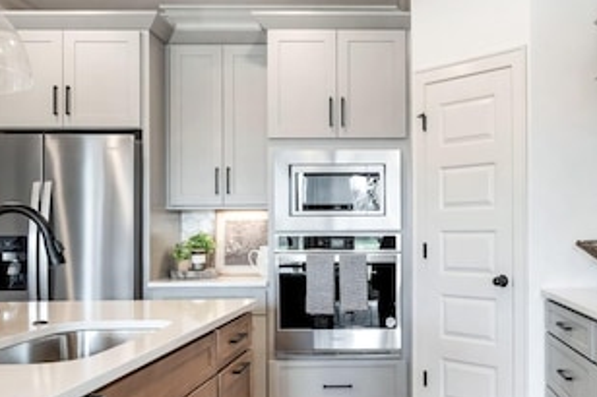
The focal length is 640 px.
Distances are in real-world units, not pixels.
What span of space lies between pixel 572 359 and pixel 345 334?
1594 mm

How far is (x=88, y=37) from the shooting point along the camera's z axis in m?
4.27

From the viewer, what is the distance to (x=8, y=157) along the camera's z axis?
4146 millimetres

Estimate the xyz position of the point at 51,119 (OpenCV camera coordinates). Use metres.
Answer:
(-1.50, -0.48, 4.27)

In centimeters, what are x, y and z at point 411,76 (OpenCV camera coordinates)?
(66, -70, 370)

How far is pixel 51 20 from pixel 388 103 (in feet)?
6.99

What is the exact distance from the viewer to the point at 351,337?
3.82 metres

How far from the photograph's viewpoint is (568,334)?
2560 millimetres

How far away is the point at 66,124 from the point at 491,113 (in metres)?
2.61

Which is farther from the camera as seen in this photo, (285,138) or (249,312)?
(285,138)

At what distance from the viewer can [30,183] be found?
4.12 m

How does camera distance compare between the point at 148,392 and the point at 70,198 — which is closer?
the point at 148,392

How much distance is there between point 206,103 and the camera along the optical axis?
446 cm

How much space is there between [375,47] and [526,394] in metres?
2.24

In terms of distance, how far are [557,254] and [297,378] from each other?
174cm

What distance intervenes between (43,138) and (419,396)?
272 cm

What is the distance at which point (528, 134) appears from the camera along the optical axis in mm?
3110

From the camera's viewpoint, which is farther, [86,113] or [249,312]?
[86,113]

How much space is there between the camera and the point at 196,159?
4429mm

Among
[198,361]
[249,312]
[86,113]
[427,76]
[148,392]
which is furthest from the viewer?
[86,113]

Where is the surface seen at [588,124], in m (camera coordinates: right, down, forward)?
(1.46, -0.37, 3.09)

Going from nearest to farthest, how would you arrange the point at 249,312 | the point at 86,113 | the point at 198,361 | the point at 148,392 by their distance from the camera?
the point at 148,392 < the point at 198,361 < the point at 249,312 < the point at 86,113

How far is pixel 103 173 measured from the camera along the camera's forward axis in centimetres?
406
